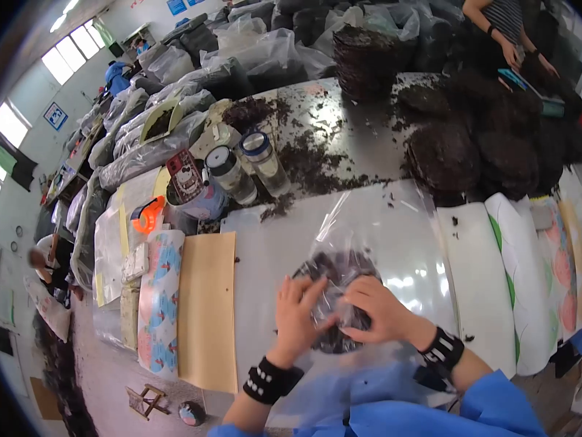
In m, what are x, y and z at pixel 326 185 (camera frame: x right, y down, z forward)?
(0.092, -0.088, 0.580)

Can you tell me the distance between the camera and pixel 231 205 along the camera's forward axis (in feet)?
2.04

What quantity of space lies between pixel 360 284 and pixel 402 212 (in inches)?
10.46

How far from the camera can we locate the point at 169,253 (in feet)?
1.77

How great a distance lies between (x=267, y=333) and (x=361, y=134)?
611mm

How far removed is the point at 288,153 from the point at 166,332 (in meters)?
0.61

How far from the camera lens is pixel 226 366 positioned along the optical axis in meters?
0.43

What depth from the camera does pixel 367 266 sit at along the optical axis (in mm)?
367

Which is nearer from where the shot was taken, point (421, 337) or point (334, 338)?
point (421, 337)

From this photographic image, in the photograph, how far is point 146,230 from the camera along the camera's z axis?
621 mm

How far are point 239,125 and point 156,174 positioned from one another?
377 mm

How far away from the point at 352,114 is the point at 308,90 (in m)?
0.24

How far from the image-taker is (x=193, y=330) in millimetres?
478

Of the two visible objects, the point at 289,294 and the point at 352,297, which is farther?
the point at 289,294

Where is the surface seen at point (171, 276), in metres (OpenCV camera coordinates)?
(-0.322, 0.147, 0.518)

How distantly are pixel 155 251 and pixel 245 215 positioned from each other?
11.29 inches

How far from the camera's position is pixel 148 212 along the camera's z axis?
0.64 meters

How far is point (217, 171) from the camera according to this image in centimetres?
47.9

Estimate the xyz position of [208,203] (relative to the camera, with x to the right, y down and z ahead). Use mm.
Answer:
(-215, -40, 556)

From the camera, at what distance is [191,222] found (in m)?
0.64
